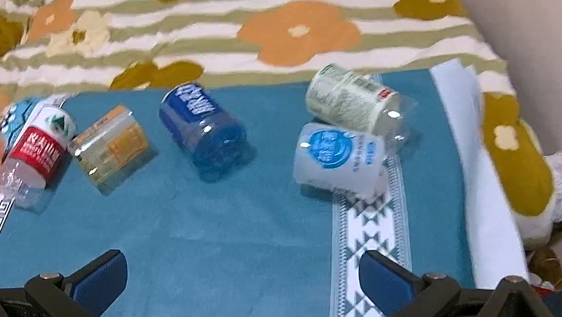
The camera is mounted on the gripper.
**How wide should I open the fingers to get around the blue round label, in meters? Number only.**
0.038

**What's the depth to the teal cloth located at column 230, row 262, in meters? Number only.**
0.316

